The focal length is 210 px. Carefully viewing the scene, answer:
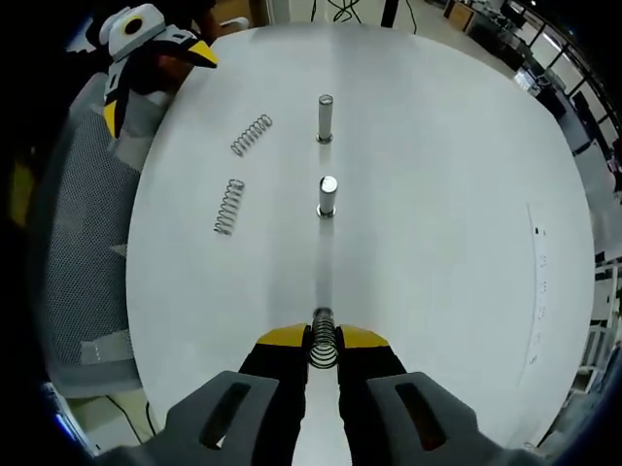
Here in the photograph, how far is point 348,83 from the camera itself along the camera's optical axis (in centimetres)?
21.5

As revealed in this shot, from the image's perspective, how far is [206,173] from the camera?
19.2 centimetres

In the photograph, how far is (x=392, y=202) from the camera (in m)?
0.185

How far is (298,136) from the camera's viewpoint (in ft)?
0.650

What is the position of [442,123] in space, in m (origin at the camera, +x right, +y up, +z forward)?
(0.163, 0.150, 0.205)

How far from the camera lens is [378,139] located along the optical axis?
19.7 centimetres

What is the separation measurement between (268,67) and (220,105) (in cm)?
9.8

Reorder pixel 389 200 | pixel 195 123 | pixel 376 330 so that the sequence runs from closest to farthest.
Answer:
1. pixel 376 330
2. pixel 389 200
3. pixel 195 123

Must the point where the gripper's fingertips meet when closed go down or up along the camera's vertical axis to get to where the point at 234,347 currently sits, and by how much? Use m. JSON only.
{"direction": "down", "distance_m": 0.040}

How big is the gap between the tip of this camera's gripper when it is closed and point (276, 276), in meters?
0.069

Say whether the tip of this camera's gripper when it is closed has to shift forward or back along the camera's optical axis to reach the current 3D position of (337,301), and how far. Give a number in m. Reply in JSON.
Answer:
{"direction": "forward", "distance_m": 0.044}

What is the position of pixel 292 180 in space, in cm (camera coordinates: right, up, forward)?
(-2.5, 5.4, 18.9)

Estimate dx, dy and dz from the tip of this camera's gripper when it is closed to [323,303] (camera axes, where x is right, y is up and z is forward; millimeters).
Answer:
(0, 6, 43)

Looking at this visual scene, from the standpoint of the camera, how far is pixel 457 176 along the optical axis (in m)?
0.191

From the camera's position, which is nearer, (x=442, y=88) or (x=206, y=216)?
(x=206, y=216)

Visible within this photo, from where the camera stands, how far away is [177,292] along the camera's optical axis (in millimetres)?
170

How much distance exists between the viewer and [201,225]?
0.596 feet

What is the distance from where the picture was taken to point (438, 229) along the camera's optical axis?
0.590 ft

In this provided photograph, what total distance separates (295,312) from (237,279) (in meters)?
0.060

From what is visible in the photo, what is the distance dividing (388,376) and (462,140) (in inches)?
11.05

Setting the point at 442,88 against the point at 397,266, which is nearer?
the point at 397,266

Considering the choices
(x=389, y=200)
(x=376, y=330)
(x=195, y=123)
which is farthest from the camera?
(x=195, y=123)

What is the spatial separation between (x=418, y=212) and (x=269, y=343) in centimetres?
17.1

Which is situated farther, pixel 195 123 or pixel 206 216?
pixel 195 123

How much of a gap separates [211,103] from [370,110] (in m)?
0.214

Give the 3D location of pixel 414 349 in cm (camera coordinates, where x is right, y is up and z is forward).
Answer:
(9.1, -10.6, 16.0)

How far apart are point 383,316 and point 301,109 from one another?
235 millimetres
